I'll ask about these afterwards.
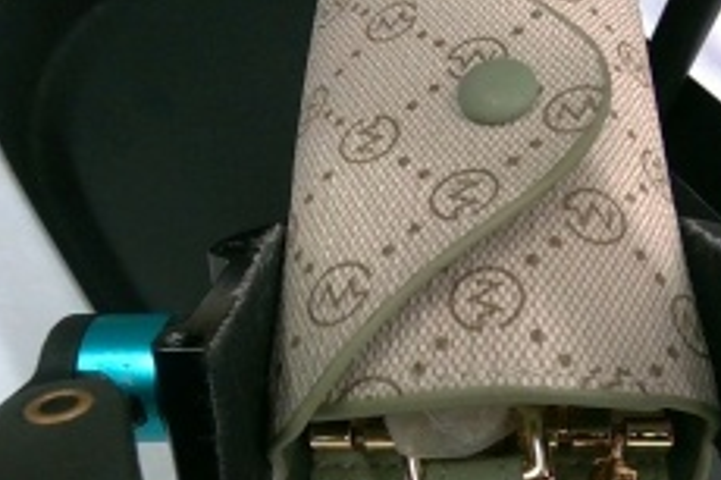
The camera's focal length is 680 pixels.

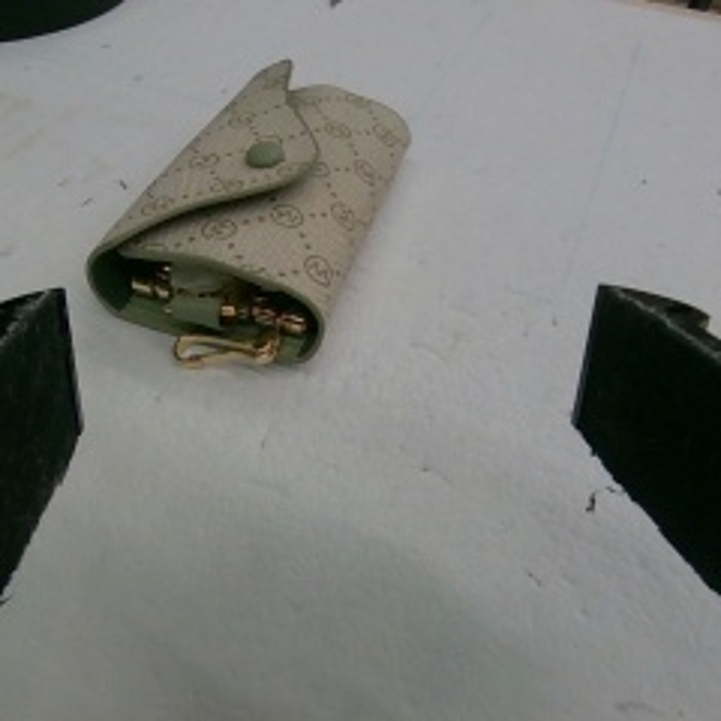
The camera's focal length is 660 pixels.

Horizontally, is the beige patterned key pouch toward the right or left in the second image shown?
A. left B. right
A.
